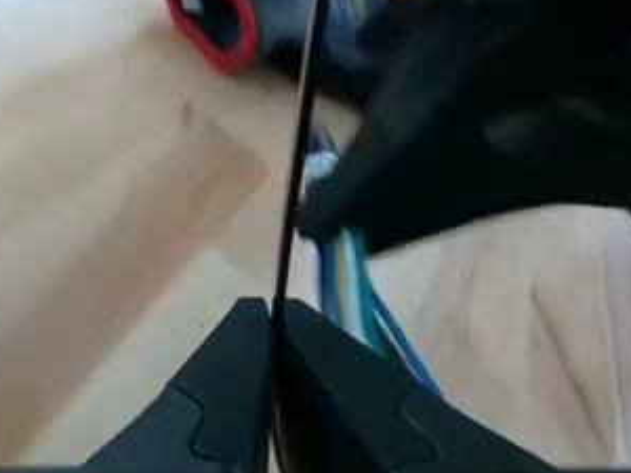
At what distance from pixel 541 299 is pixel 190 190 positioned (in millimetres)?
199

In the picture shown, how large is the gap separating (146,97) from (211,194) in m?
0.057

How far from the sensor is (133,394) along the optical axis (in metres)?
0.198

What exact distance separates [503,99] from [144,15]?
0.231 meters

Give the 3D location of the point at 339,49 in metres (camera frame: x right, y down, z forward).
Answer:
(0.012, -0.104, 0.381)

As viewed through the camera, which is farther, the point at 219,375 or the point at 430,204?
the point at 430,204

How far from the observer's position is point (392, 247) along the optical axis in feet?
0.617

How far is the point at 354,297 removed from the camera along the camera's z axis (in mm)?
175

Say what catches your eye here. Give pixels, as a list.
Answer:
- ziptie (308, 74)

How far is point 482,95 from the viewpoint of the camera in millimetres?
160

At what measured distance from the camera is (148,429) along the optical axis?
0.063 metres

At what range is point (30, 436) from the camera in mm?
172

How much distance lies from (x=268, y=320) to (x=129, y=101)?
0.687 feet

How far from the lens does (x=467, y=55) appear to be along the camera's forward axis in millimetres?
157

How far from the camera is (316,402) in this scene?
7.9 centimetres

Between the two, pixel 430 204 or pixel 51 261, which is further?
pixel 51 261

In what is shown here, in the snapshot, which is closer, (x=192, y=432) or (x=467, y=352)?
(x=192, y=432)

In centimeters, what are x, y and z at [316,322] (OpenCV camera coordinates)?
(0.0, 1.2, 9.6)
